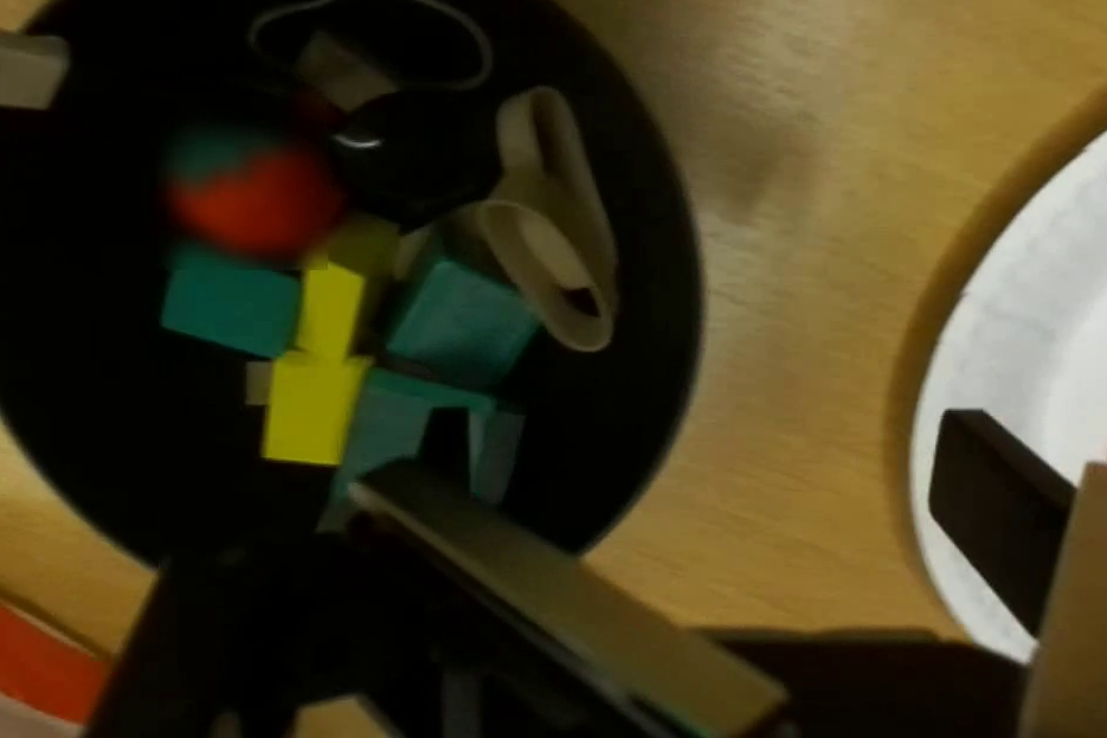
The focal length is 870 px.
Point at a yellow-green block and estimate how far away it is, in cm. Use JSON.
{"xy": [314, 386], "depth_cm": 24.0}
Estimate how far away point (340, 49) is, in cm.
21.9
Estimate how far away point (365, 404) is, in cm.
23.5
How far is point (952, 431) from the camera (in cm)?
15.5
